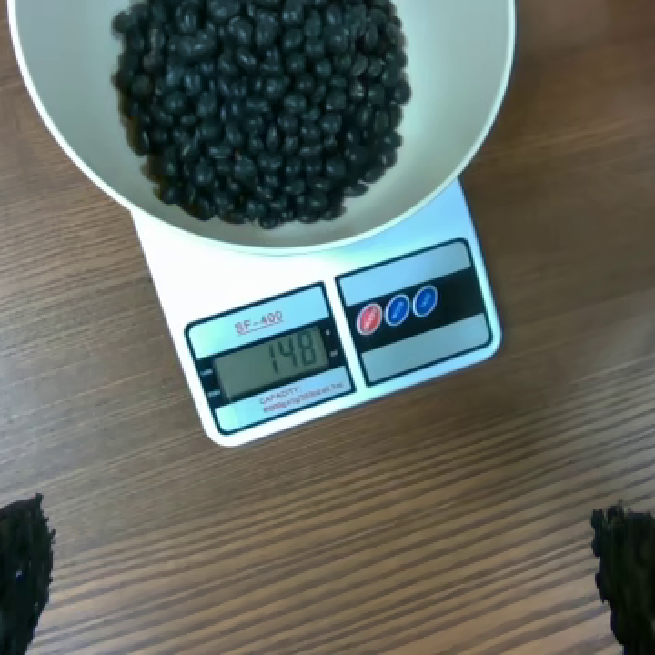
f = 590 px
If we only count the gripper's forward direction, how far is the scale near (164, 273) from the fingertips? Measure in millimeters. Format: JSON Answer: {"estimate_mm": 181}
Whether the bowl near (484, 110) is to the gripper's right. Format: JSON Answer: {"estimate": true}
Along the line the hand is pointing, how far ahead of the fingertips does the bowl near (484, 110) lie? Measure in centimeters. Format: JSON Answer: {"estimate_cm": 14.7}
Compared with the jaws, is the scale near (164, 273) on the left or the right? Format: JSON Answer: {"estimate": "left"}
